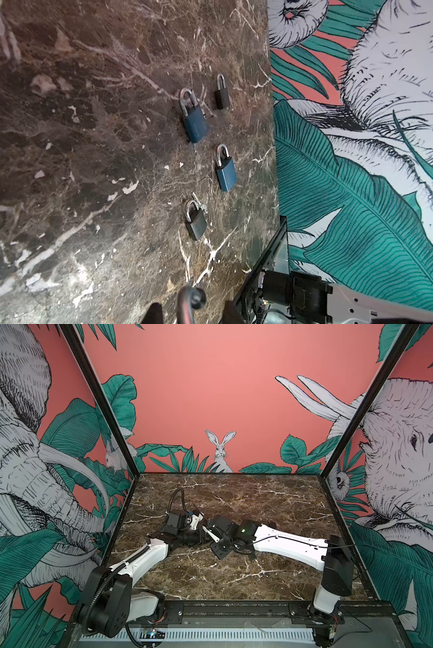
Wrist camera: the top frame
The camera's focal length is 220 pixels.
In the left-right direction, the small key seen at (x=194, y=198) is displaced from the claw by 0.011 m right.
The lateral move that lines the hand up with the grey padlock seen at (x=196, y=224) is 0.013 m right.
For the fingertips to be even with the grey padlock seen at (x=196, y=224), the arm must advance 0.177 m.
